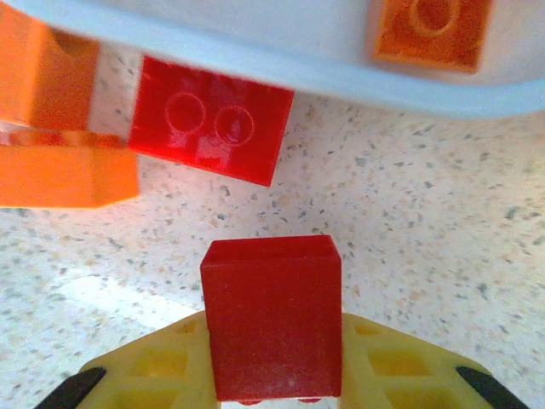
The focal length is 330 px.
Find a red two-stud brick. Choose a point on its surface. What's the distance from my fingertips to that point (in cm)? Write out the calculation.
Where the fingertips would meet: pixel (278, 331), depth ≈ 9.3 cm
Red two-stud brick: pixel (209, 119), depth ≈ 10.5 cm
Forward = object depth - fingertip depth = 10.5 - 9.3 = 1.2 cm
Right of the fingertips ≈ -2.2 cm
Down from the fingertips ≈ -6.2 cm
Distance = √(forward² + right² + down²) = √(1.2² + (-2.2)² + (-6.2)²) = 6.7 cm
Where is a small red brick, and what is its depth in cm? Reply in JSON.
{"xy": [271, 316], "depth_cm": 7.4}
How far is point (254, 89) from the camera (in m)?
0.102
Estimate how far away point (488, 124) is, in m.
0.123
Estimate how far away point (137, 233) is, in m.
0.134
